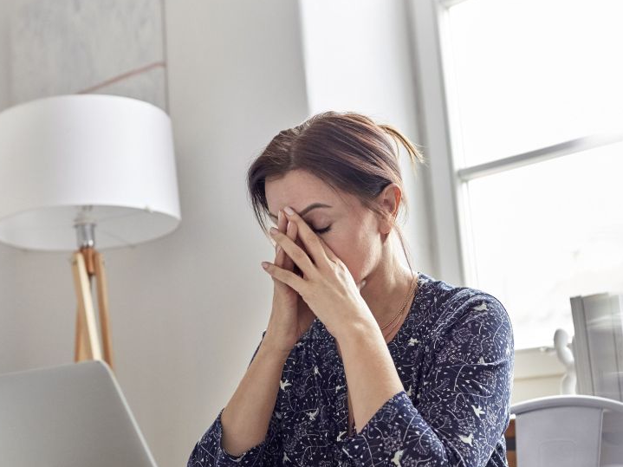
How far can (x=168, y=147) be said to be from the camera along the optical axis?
6.63 ft

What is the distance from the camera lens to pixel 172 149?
2051 millimetres

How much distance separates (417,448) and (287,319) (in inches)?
14.2

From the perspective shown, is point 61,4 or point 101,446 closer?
point 101,446

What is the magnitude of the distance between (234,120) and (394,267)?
766 millimetres

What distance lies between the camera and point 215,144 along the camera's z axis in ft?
6.83

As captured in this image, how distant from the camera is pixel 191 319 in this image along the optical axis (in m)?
2.12

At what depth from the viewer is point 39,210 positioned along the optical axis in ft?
6.43

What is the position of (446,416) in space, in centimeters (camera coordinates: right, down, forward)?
(16, 22, 110)

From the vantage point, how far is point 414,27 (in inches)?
82.5

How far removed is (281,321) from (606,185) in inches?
34.0

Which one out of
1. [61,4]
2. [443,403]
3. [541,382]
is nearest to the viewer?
[443,403]

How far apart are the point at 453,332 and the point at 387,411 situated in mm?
194

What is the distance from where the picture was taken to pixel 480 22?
2000 mm

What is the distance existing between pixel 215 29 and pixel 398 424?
1.29 metres

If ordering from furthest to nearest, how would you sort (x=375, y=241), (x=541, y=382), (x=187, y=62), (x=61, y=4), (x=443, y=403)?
1. (x=61, y=4)
2. (x=187, y=62)
3. (x=541, y=382)
4. (x=375, y=241)
5. (x=443, y=403)

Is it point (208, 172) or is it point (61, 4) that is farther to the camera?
point (61, 4)

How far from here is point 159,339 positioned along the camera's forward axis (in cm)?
221

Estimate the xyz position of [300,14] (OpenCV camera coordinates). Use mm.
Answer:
(-24, -460, 1891)

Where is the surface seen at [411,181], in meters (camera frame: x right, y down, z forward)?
(0.22, -0.11, 1.98)

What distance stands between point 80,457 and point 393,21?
129 centimetres

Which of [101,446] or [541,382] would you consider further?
[541,382]

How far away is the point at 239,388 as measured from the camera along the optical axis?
136 centimetres
